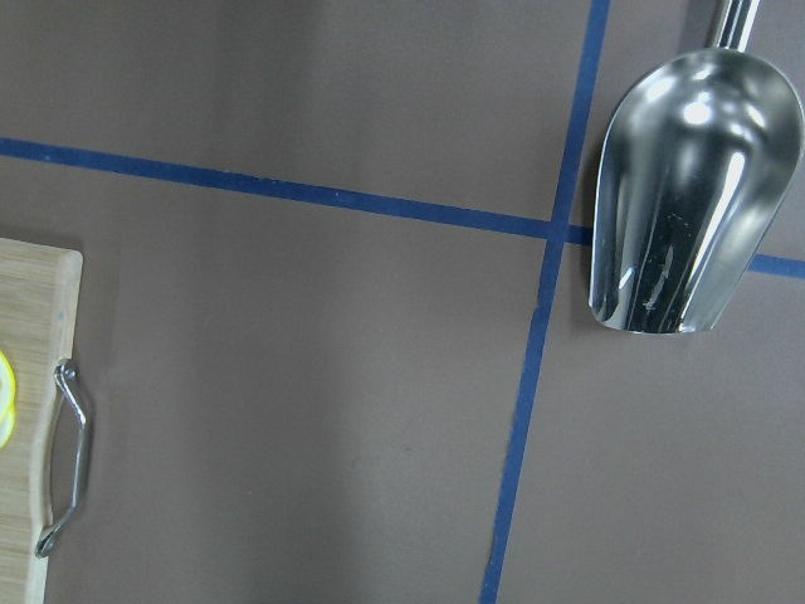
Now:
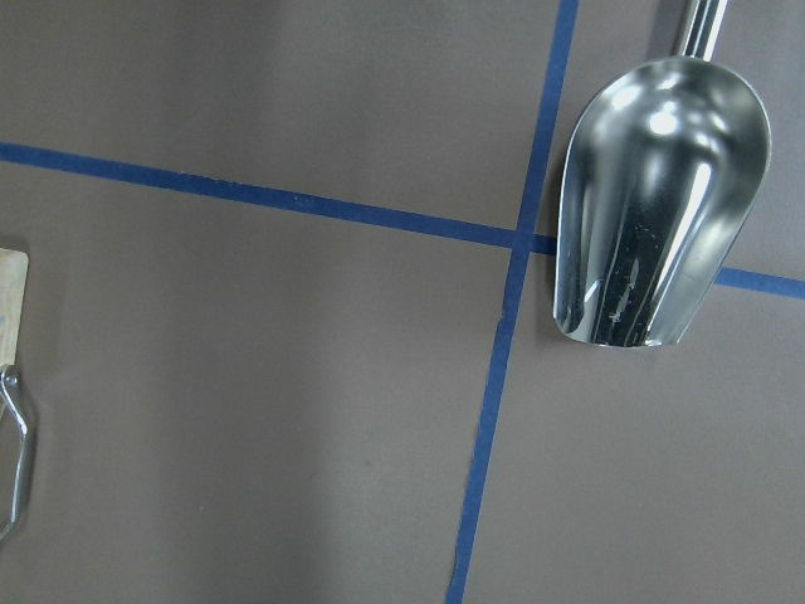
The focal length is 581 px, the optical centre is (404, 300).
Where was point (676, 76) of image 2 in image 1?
[710, 67]
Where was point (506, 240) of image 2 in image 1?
[541, 231]
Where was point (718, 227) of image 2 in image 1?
[752, 215]
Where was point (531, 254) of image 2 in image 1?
[566, 244]
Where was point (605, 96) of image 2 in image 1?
[640, 87]
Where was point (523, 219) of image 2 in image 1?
[558, 210]
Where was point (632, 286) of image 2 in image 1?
[665, 274]
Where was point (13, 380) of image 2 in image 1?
[71, 373]
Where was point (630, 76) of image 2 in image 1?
[665, 67]
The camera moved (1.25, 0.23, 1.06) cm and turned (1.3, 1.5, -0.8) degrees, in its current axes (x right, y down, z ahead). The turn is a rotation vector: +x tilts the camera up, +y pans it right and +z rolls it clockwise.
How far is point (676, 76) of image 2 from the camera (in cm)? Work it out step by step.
Match in image 1: (710, 67)
Lens distortion: small
With the camera's turn undone = (710, 67) rotated by (-1.3, -1.5, 0.8) degrees = (691, 89)
Disparity in x = 691 - 676 = 15 px
Pixels from centre = 691 - 404 = 287 px
Depth = (focal length * move right - pixels from centre * move ahead) / disparity = (581 * 1.25 - 287 * 1.06) / 15 = (726.25 - 304.22) / 15 = 422.03 / 15 = 28.1 cm
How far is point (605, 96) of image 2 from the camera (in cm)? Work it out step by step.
Match in image 1: (640, 87)
Lens distortion: small
With the camera's turn undone = (640, 87) rotated by (-1.3, -1.5, 0.8) degrees = (623, 107)
Disparity in x = 623 - 605 = 18 px
Pixels from centre = 623 - 404 = 219 px
Depth = (focal length * move right - pixels from centre * move ahead) / disparity = (581 * 1.25 - 219 * 1.06) / 18 = (726.25 - 232.14) / 18 = 494.11 / 18 = 27.5 cm
